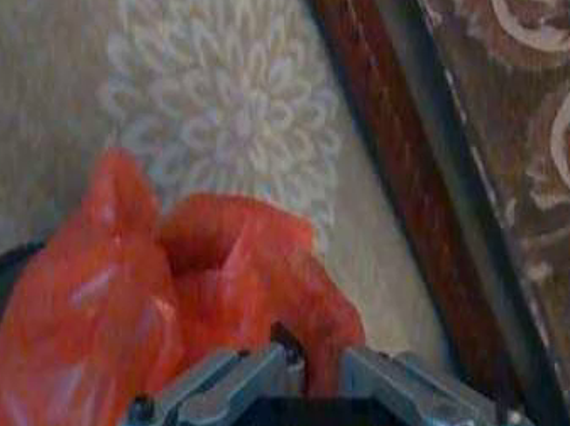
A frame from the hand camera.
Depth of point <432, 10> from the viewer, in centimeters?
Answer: roughly 64.5 cm
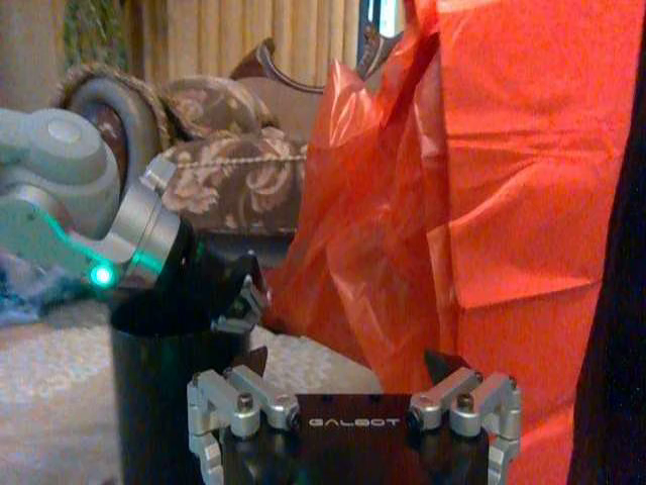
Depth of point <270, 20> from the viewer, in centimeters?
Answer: roughly 236.2 cm
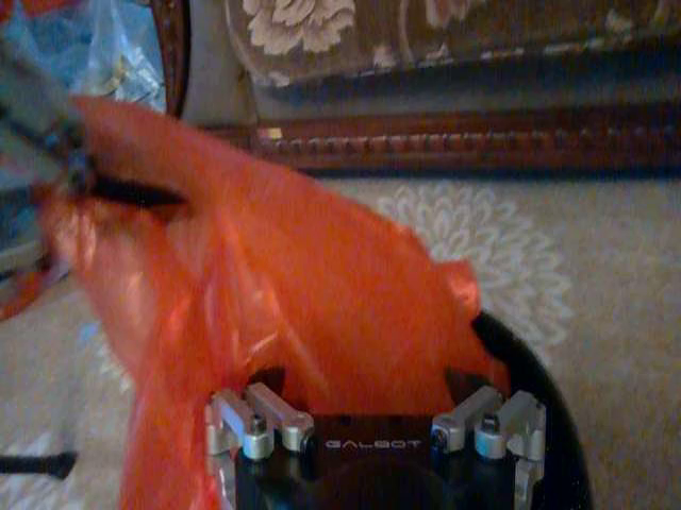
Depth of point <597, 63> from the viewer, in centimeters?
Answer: roughly 55.9 cm
